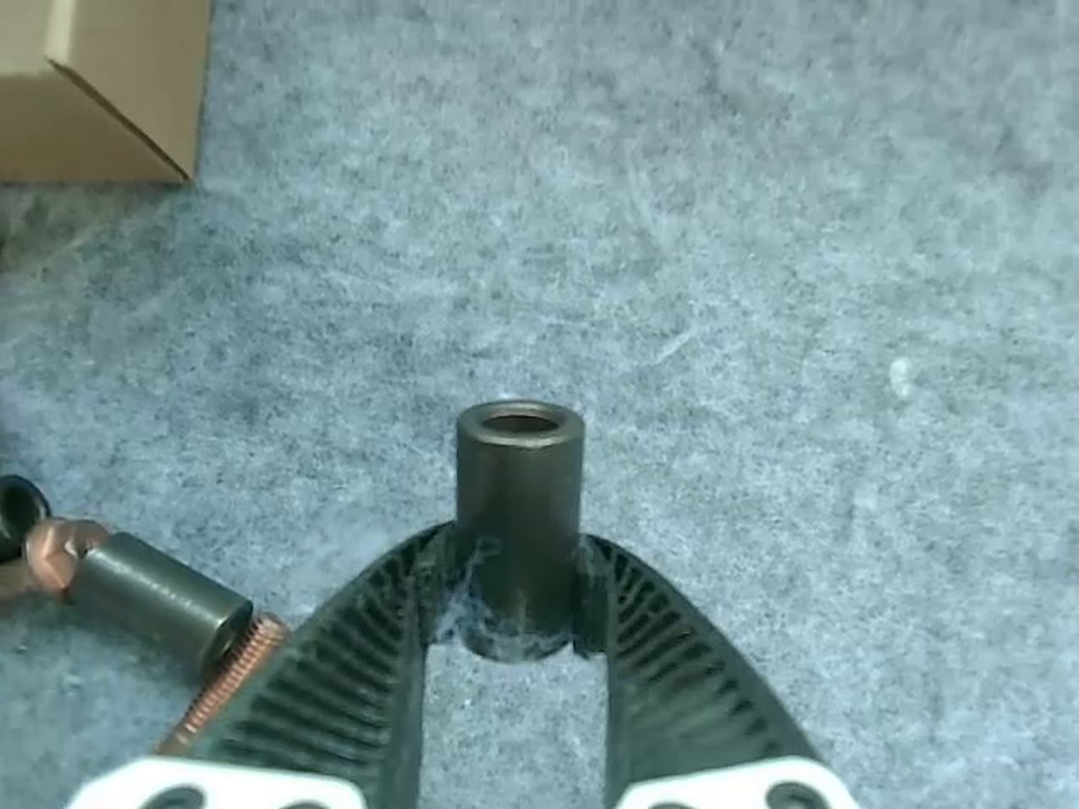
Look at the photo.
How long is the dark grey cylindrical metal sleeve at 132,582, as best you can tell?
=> 3.6 centimetres.
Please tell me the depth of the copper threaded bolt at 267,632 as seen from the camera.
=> 16.9 centimetres.
